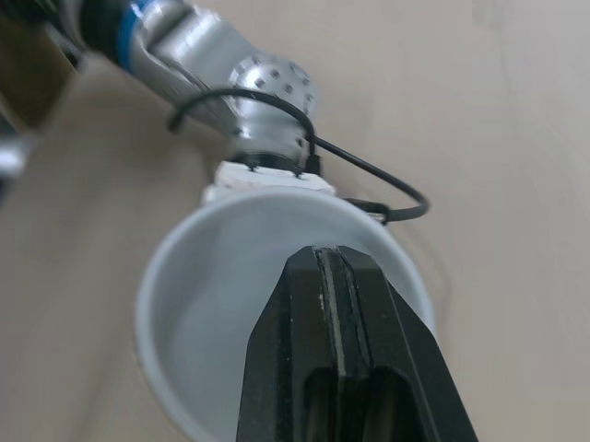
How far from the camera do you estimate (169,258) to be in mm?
90

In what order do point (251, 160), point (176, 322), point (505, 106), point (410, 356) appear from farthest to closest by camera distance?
point (505, 106) → point (251, 160) → point (176, 322) → point (410, 356)

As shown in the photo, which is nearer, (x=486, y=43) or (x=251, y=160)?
(x=251, y=160)

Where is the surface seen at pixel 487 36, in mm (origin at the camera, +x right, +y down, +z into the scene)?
(204, -200, 383)

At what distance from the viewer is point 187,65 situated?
0.734ft

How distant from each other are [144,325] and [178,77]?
0.187 m

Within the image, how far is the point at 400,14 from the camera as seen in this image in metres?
0.380

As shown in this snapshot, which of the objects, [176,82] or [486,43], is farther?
[486,43]

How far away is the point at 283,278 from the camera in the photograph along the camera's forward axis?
75 millimetres

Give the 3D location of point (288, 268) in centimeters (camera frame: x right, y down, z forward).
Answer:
(-0.2, 1.0, 7.5)

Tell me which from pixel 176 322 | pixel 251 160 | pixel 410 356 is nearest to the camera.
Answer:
pixel 410 356

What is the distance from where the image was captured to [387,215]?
20.1cm

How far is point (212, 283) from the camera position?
101mm

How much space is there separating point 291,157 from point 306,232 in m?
0.126

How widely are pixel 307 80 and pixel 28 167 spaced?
8.04 inches

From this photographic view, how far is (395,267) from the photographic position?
0.097 m

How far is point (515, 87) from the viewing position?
0.353 meters

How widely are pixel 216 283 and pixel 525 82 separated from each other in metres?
0.392

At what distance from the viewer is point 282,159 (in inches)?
8.62

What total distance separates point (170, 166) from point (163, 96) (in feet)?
0.161

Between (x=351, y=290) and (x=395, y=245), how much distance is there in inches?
1.31

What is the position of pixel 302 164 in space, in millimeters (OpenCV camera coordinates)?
(4, -37, 229)

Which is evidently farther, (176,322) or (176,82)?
(176,82)
